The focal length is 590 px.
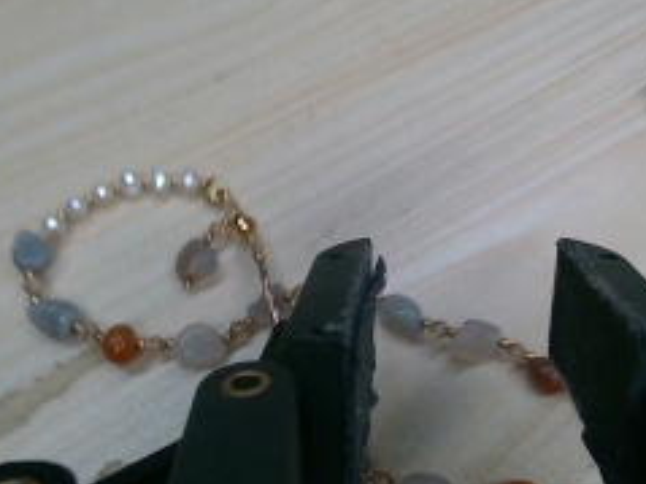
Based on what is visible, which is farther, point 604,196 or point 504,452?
point 604,196

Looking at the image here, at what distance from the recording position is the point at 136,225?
0.152m

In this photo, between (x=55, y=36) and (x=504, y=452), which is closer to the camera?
(x=504, y=452)

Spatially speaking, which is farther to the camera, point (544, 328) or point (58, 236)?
point (58, 236)

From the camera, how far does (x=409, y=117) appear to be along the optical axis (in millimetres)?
162

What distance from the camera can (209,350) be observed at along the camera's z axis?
0.434ft

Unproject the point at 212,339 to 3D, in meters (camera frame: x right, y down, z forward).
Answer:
(-0.024, 0.021, 0.133)

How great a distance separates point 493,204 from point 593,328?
0.071 m

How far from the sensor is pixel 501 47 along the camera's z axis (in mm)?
173

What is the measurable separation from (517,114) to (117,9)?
0.406 feet

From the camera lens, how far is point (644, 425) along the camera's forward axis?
0.068 m

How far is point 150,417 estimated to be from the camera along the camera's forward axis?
0.129m

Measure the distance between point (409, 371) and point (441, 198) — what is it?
0.152 feet

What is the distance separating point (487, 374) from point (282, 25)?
0.120 m

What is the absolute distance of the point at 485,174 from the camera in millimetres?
152

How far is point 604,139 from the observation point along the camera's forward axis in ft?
0.506

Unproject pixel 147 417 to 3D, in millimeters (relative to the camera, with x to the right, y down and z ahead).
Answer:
(-36, 37, 129)

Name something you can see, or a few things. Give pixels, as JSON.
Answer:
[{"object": "bracelet", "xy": [247, 333]}]
